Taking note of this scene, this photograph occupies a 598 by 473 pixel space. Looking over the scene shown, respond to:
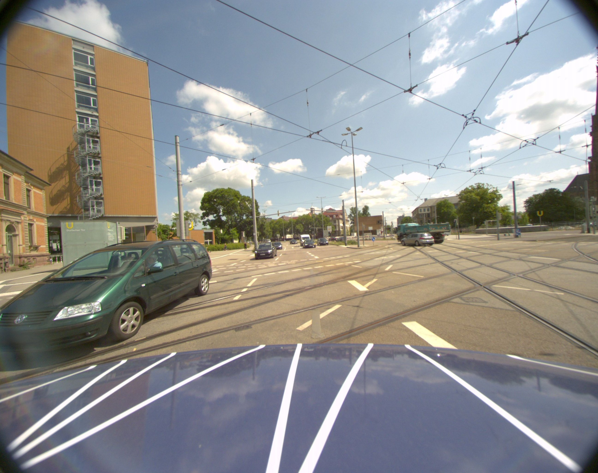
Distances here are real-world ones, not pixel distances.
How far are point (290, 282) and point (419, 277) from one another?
16.6ft

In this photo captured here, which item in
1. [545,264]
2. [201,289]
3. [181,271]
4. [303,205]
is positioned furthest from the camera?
[303,205]

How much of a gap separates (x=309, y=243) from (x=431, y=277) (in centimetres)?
3052

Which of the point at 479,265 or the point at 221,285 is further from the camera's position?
the point at 479,265

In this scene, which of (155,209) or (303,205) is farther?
(155,209)

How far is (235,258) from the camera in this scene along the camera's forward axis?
24058mm

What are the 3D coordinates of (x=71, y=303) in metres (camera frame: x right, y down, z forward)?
(-3.56, 1.01, 3.27)

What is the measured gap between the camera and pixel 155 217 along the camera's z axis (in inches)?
1640

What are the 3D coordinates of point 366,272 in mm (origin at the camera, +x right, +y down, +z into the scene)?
(3149, 1587, 10043)

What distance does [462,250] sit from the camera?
766 inches

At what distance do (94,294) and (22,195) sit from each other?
1265 inches

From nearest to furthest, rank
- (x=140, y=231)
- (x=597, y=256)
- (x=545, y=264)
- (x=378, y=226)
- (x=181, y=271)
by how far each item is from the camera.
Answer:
(x=181, y=271) < (x=545, y=264) < (x=597, y=256) < (x=140, y=231) < (x=378, y=226)

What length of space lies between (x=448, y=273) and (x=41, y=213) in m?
43.3

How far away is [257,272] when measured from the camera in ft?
38.3

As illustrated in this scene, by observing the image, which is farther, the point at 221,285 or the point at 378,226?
the point at 378,226

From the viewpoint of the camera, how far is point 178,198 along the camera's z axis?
53.9 feet

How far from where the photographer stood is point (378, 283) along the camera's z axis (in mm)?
7564

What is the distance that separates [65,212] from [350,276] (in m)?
48.6

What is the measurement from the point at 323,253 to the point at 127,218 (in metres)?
38.3

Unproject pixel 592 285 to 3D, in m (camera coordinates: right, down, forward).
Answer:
(8.37, 1.32, 6.01)

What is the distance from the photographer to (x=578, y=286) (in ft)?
19.4

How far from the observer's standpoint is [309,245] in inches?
1375

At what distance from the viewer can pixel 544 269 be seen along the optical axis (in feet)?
28.5
